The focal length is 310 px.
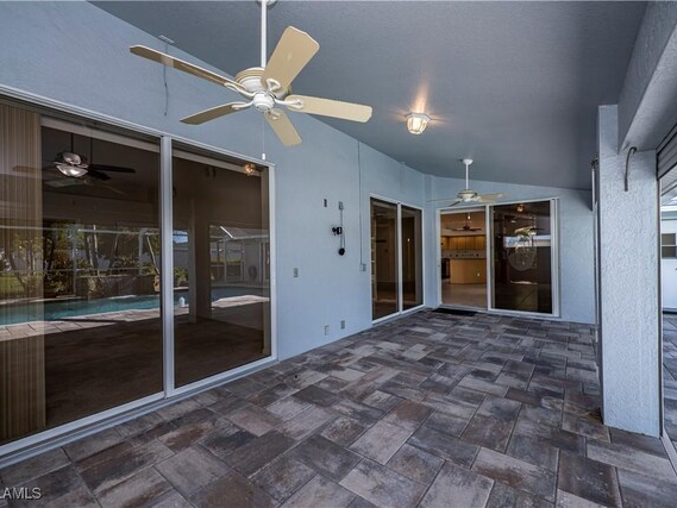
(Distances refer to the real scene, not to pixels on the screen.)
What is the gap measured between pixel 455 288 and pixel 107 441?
368 inches

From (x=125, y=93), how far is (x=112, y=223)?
5.05ft

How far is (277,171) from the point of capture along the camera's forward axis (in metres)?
3.57

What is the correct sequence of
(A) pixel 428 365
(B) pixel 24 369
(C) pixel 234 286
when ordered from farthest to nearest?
(C) pixel 234 286 → (A) pixel 428 365 → (B) pixel 24 369

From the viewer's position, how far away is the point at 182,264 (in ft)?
9.92

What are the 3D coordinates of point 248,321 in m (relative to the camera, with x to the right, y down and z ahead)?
(-1.32, 1.00, 4.51)

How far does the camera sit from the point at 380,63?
239 cm

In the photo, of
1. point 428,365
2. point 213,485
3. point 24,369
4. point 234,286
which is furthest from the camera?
point 234,286

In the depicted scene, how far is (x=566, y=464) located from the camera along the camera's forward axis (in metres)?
1.82

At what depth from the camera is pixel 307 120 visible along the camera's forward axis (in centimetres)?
396

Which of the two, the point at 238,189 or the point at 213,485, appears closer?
the point at 213,485

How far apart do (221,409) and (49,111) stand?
8.25ft

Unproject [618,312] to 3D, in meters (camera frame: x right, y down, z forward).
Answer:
(1.98, 0.41, 2.17)

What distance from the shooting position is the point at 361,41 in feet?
7.13

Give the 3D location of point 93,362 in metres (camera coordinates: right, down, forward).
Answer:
(-2.71, 1.20, 3.41)

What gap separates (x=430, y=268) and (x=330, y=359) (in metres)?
3.85

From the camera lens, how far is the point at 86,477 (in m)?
1.76

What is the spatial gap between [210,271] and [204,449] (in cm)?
294

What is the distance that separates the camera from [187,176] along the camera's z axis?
10.2ft

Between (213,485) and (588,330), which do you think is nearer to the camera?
(213,485)

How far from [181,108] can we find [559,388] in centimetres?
425

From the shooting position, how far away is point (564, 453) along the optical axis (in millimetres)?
1915

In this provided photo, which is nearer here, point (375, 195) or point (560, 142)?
point (560, 142)
